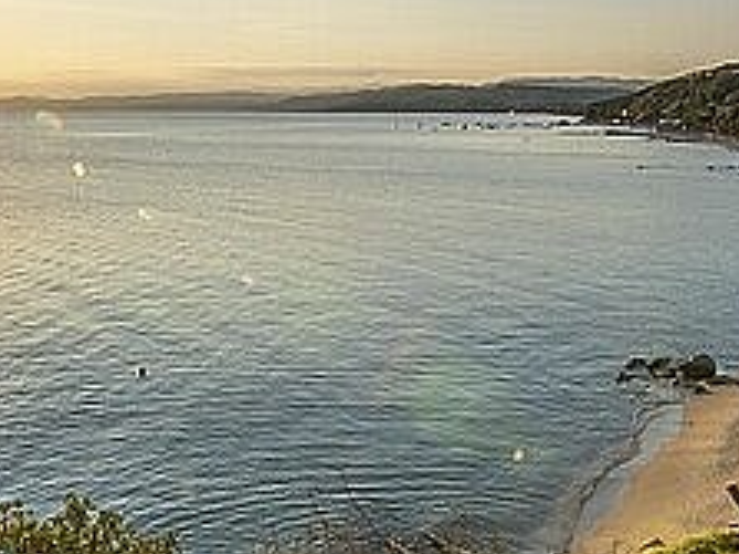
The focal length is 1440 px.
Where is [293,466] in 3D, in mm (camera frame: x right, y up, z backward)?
(-1289, -3184, -24206)

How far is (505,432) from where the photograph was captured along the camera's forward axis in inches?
1052

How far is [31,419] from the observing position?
26.8 meters

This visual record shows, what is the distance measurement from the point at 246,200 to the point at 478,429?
177 ft

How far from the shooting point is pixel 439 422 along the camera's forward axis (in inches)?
1073

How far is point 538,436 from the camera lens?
26560 millimetres

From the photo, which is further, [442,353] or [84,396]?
[442,353]

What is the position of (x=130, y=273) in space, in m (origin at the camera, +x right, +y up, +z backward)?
(-8.12, 0.10, -48.82)

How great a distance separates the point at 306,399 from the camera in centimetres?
2943

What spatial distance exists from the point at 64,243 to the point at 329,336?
23.6m

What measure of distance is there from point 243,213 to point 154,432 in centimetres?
4582

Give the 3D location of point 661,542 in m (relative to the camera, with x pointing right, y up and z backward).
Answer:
(3.62, -3.31, -18.04)

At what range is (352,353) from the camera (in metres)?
34.7

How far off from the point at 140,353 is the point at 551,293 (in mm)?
14044

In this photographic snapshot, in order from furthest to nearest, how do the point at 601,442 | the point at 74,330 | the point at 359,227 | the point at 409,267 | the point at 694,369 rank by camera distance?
the point at 359,227 > the point at 409,267 > the point at 74,330 > the point at 694,369 > the point at 601,442

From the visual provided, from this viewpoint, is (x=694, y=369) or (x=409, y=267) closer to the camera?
(x=694, y=369)

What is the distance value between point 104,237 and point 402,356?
29.0 meters

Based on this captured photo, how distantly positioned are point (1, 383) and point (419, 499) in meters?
11.9

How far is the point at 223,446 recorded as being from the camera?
83.5 ft

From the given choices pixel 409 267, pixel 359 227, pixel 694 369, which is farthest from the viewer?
pixel 359 227

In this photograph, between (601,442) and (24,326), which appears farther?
(24,326)

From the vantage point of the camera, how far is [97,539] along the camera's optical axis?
9.75m

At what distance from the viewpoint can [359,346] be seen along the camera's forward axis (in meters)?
35.6
